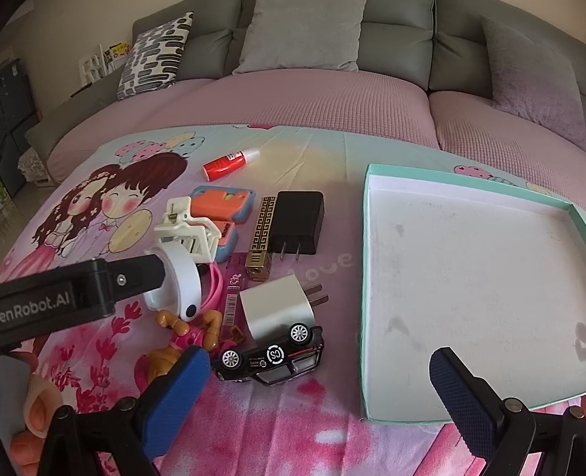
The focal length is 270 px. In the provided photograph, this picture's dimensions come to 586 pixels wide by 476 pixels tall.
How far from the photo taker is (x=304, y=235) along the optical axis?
0.21 meters

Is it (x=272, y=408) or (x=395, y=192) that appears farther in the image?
(x=395, y=192)

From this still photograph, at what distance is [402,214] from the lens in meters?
0.24

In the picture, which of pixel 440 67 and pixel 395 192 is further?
pixel 440 67

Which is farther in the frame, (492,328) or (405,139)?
(405,139)

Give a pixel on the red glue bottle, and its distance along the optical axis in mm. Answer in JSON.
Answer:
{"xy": [226, 164], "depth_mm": 311}

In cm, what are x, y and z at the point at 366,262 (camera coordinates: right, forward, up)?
(4.9, 17.3, -1.6)

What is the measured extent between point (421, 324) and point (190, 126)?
0.53m

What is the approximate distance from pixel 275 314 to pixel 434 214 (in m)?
0.19

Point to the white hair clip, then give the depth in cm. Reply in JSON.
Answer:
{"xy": [187, 233], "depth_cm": 19.2}

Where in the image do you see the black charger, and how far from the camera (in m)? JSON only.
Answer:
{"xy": [299, 222], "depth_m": 0.217}

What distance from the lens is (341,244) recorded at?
0.23m

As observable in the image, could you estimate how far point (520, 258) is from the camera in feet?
0.62

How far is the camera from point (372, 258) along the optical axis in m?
0.21

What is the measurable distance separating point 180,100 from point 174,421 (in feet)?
2.63

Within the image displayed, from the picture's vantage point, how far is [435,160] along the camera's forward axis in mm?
312

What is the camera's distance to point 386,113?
45.0cm

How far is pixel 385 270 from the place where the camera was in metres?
0.20

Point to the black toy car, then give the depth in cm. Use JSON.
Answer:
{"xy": [269, 356], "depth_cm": 14.1}

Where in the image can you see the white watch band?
(185,287)

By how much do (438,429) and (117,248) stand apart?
345mm

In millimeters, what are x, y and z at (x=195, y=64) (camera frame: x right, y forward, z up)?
(-435, 919, 764)

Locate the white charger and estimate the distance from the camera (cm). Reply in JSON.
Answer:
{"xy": [269, 306], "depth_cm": 16.5}
